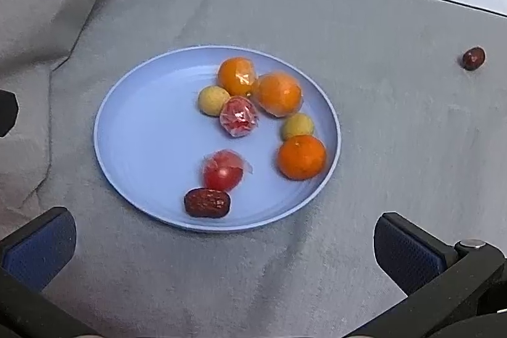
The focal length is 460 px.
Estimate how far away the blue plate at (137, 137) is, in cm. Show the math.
Physical span ≈ 20.0 cm
Edges: (93, 139), (343, 139)
Apparent span = 343 - 93 = 250 px
Depth = focal length × physical span / apparent span = 460 × 20.0 / 250 = 36.8 cm
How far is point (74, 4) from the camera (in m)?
0.439
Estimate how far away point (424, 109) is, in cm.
42.1
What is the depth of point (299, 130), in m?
0.376
